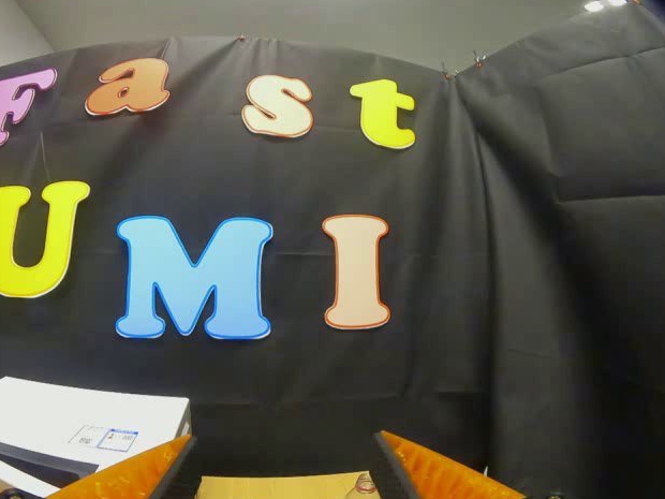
Of the two, the point at (124, 366) and the point at (372, 127), which one is farther back?
[A] the point at (372, 127)
[B] the point at (124, 366)
A
If you stretched a string from the point at (279, 127) straight to the point at (124, 366), how long would it be?
[A] 124 cm
[B] 326 cm
[C] 76 cm
[D] 201 cm
C
Could you tell me how far apart the point at (118, 422) and the point at (121, 486) really are?
[A] 21 cm
[B] 43 cm
[C] 88 cm
B
Give an estimate of the distance between the point at (128, 179) and the point at (404, 385).
[A] 91 cm
[B] 136 cm
[C] 306 cm
[D] 204 cm
A
closer to camera: the point at (118, 422) or the point at (279, 127)?
[A] the point at (279, 127)
[B] the point at (118, 422)
B
How far does the point at (121, 486) lie from the point of view of this shot?
[A] 12 cm
[B] 7 cm
B
